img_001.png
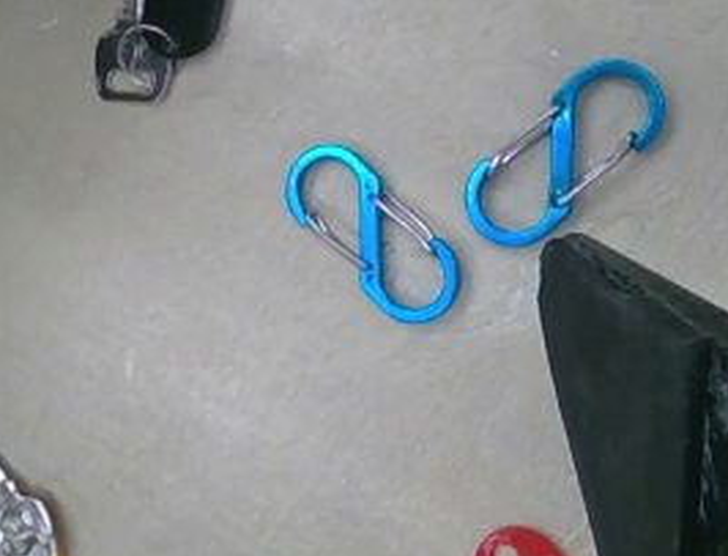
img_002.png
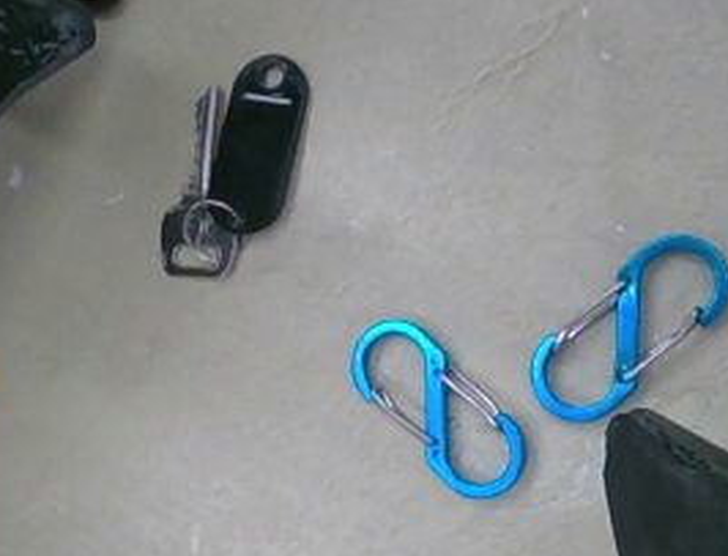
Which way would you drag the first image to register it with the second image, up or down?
down

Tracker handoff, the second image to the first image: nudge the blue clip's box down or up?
up

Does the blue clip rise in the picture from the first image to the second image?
no

